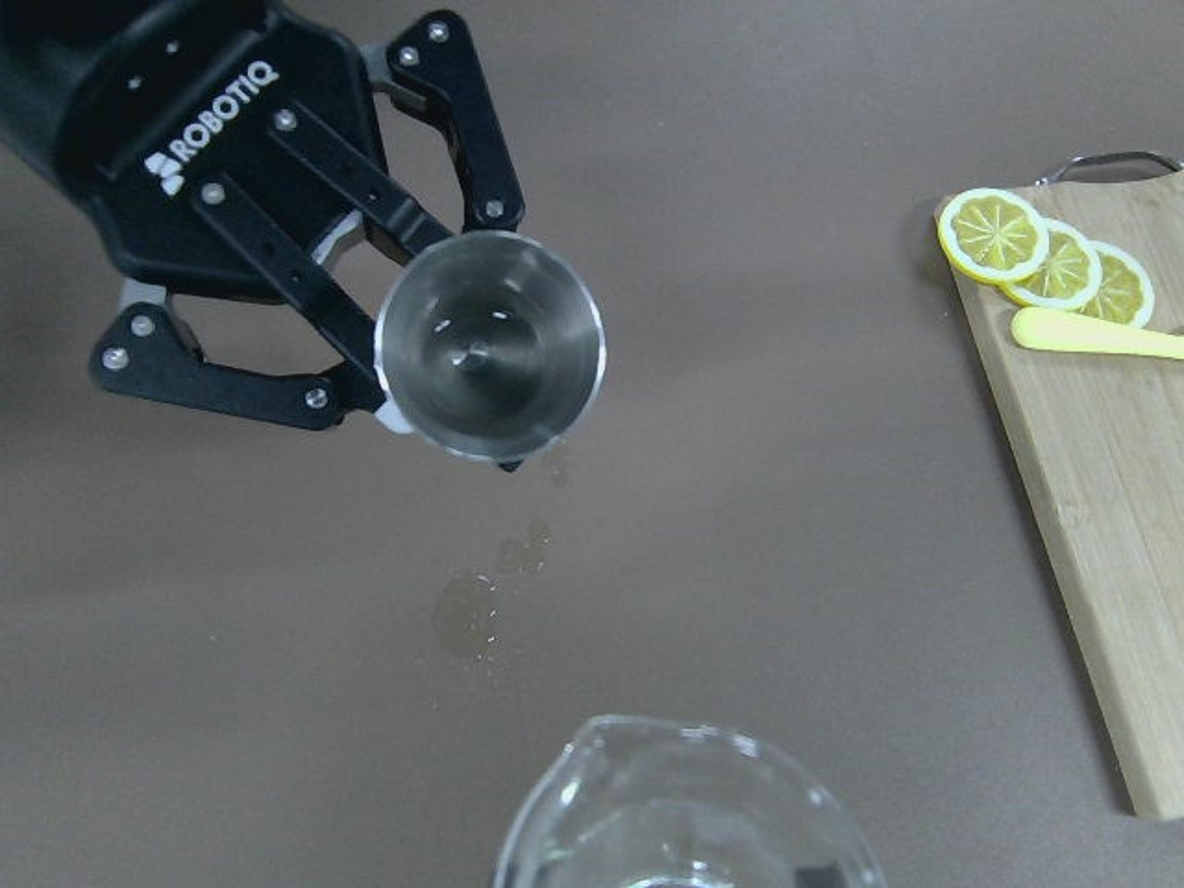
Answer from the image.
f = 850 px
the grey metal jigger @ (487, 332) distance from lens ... 20.3 centimeters
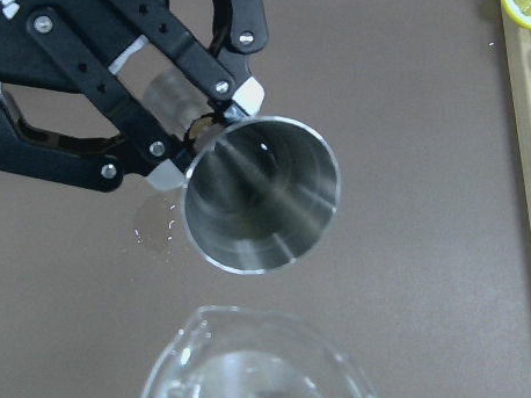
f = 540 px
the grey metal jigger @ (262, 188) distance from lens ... 18.1 centimeters
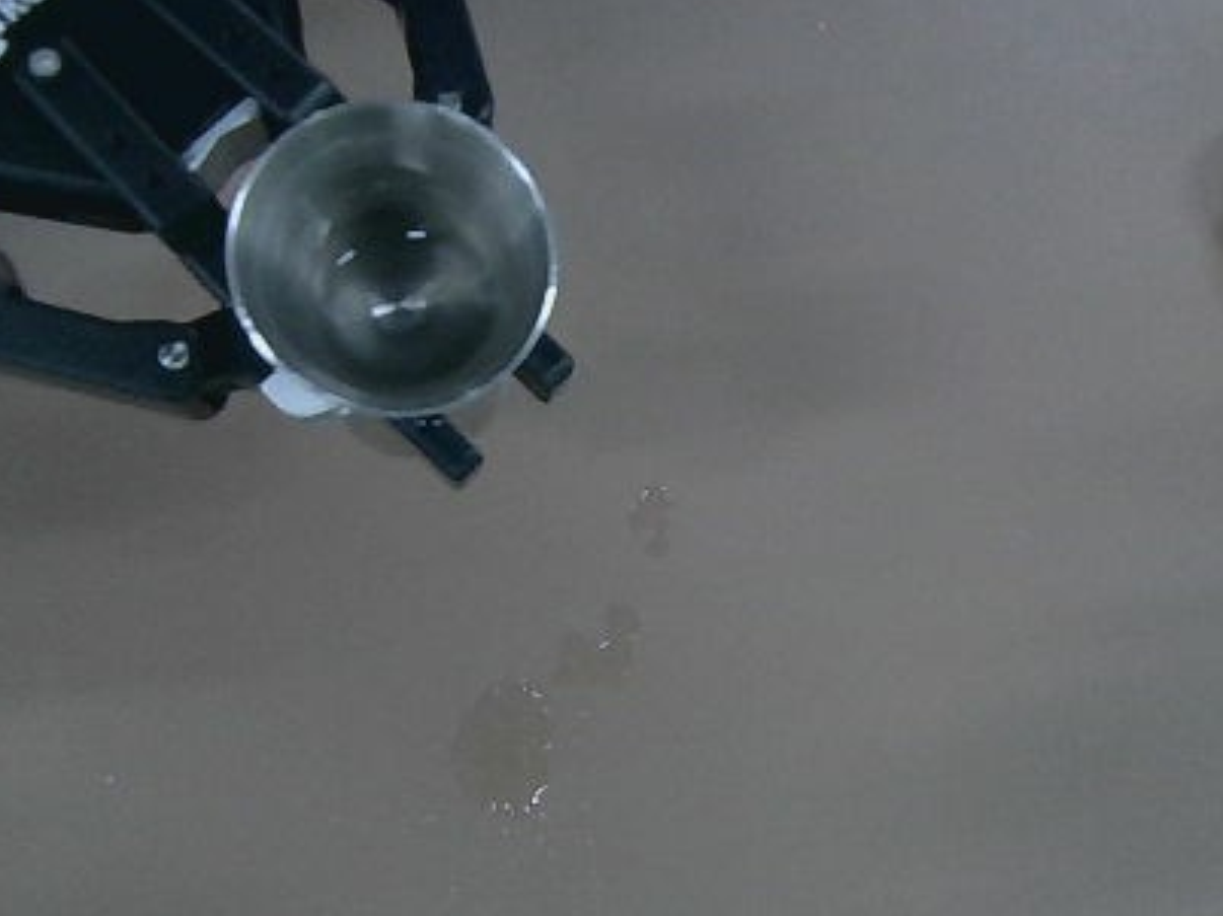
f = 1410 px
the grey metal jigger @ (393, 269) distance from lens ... 23.6 centimeters
